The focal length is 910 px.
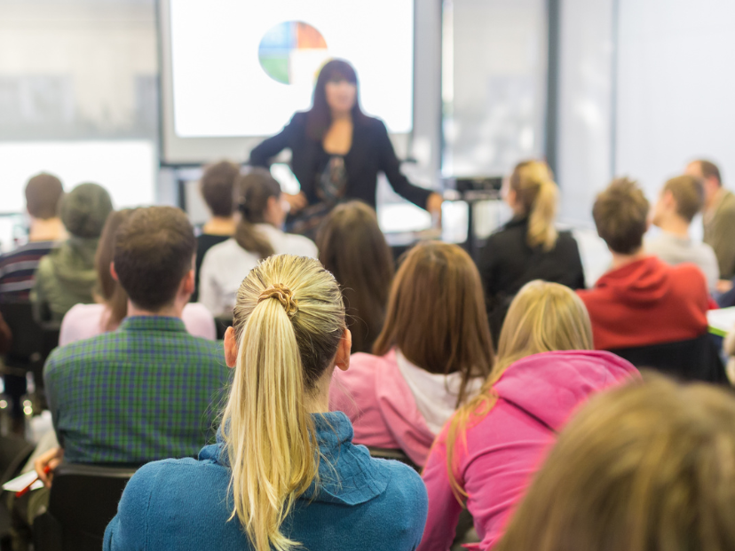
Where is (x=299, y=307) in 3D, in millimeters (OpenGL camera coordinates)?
(-92, -43, -1237)

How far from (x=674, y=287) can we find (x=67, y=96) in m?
5.26

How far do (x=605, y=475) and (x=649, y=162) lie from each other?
6.67m

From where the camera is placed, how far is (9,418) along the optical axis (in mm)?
4132

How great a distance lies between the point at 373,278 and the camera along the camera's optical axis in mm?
2784

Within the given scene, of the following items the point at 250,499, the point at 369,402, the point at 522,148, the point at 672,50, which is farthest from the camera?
the point at 522,148

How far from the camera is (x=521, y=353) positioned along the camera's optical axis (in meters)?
1.81

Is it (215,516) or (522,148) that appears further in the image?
(522,148)

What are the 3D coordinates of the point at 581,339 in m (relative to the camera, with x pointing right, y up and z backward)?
(0.43, -0.13, -1.82)

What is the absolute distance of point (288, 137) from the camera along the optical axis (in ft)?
14.3

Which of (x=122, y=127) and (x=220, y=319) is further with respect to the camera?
(x=122, y=127)

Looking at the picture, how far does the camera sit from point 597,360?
1626 millimetres

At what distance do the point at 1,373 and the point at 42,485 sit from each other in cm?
174

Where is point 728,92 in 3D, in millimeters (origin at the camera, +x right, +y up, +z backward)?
(2320, 1176, -5914)

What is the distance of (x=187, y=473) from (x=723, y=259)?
4108 mm

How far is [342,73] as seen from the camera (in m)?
4.26

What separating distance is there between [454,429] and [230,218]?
7.22ft

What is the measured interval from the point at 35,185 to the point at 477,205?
2.41 m

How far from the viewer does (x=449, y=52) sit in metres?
7.59

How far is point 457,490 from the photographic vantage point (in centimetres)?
169

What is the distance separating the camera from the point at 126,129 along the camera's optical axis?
701 cm

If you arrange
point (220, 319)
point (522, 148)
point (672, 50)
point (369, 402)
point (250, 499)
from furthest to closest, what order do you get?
point (522, 148), point (672, 50), point (220, 319), point (369, 402), point (250, 499)

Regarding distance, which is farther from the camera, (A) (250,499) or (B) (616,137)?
(B) (616,137)
